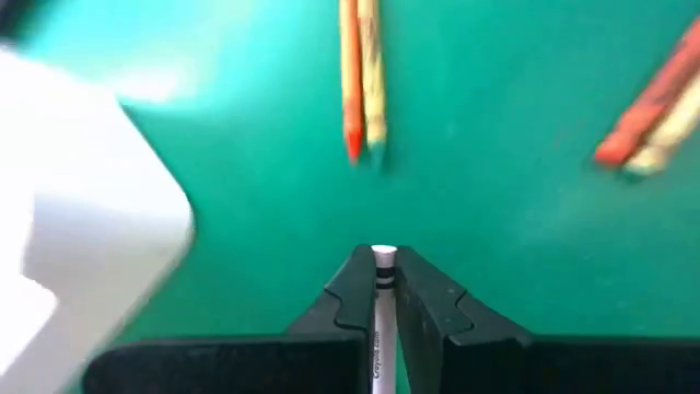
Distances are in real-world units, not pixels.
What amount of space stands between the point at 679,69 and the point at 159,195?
0.216 m

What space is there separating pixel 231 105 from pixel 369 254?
12.9 centimetres

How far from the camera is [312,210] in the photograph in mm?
166

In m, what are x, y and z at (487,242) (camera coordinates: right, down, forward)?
(0.053, 0.017, 0.140)

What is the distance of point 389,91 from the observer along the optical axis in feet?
0.520

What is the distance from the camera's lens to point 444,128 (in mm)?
149

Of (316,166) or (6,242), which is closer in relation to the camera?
(6,242)

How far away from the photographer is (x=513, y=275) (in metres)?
0.136

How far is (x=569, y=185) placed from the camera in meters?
0.133

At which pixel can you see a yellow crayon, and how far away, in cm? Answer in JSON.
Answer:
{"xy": [373, 88], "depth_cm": 15.4}

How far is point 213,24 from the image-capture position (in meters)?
0.194

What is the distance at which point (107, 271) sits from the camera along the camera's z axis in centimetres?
14.9

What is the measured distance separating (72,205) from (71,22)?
18.0 centimetres

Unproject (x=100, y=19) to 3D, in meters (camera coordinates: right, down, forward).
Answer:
(-0.162, -0.116, 0.224)

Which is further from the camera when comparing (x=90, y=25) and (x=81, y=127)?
(x=90, y=25)

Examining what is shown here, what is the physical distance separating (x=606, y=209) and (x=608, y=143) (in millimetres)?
24

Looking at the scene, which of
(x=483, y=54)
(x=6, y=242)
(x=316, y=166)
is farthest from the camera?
(x=316, y=166)

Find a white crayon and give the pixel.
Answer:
[382,312]

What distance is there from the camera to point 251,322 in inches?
6.73
